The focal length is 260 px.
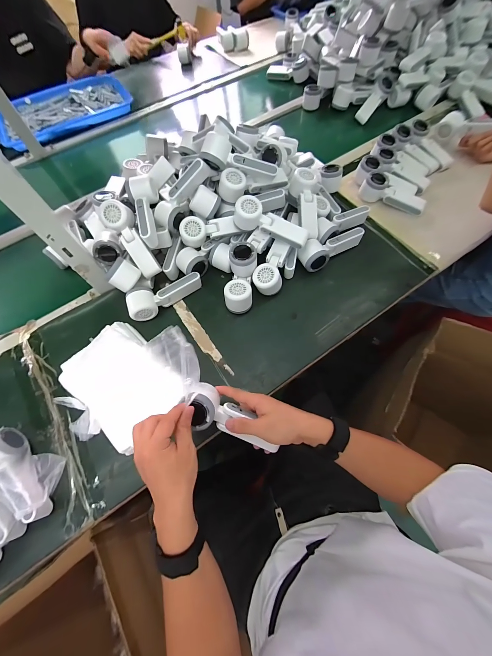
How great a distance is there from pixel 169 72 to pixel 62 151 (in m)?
0.756

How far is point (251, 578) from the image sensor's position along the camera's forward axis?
515mm

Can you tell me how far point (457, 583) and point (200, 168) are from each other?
2.255 ft

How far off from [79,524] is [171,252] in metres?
0.536

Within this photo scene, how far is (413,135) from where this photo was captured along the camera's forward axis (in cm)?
72.1

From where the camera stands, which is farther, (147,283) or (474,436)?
(474,436)

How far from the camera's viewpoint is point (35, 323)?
58.2 centimetres

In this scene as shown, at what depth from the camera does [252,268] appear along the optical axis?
0.559 m

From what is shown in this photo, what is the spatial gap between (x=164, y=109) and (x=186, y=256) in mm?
851

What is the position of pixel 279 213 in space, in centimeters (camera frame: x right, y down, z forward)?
(8.4, -28.4, 63.4)

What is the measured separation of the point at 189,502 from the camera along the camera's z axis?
317mm

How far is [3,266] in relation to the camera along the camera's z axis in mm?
1813

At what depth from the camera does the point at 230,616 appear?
0.317 metres

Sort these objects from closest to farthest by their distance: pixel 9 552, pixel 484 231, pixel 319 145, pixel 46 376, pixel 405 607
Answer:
pixel 405 607, pixel 9 552, pixel 46 376, pixel 484 231, pixel 319 145

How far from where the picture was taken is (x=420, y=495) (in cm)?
32.7

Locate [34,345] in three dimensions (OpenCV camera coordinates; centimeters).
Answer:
(-45.1, 3.6, 54.3)

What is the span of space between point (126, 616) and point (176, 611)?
0.268m

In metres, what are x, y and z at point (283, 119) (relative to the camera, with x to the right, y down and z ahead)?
(0.140, -0.775, 0.952)

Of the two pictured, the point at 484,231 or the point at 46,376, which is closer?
the point at 46,376

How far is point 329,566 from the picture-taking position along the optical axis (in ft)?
1.175

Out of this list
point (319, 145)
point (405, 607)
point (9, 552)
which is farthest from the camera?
point (319, 145)

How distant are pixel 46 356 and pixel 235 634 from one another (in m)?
0.559
